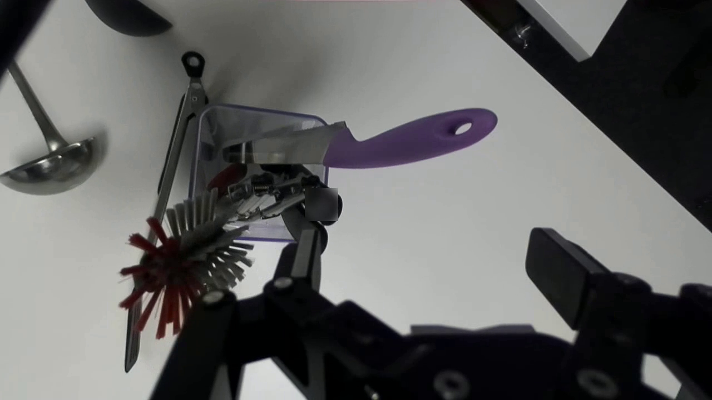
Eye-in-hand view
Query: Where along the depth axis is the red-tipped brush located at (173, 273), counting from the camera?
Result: about 21.6 centimeters
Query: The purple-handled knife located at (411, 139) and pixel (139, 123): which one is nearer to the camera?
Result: the purple-handled knife located at (411, 139)
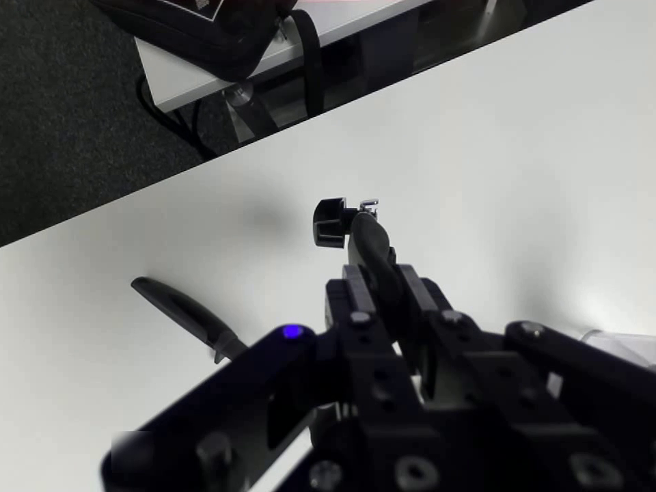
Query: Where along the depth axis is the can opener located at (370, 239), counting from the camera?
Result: about 18.7 centimeters
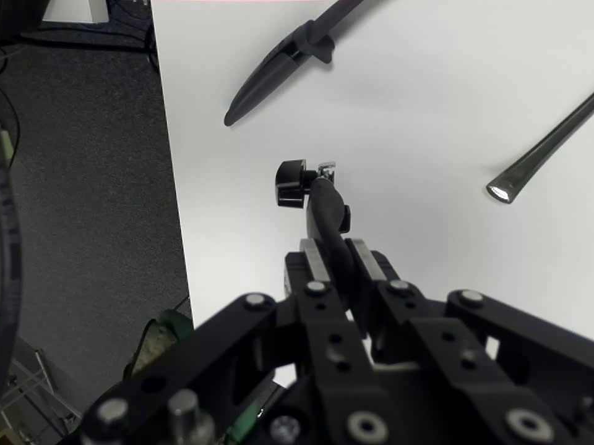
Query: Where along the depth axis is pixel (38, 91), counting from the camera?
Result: about 190.0 centimeters
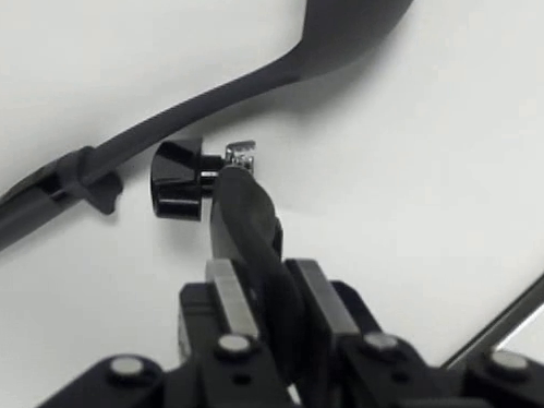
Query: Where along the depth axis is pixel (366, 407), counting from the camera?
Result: about 12.0 centimeters
